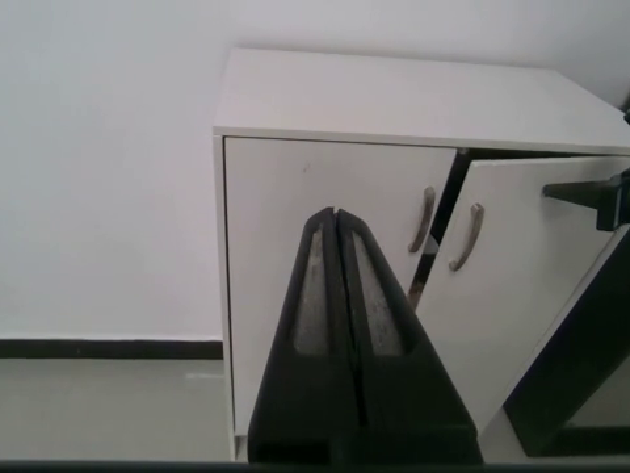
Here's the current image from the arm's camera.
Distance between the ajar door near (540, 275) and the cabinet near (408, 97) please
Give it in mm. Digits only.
267

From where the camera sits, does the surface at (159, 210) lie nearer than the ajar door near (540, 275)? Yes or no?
No.

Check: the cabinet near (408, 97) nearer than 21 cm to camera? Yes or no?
No.

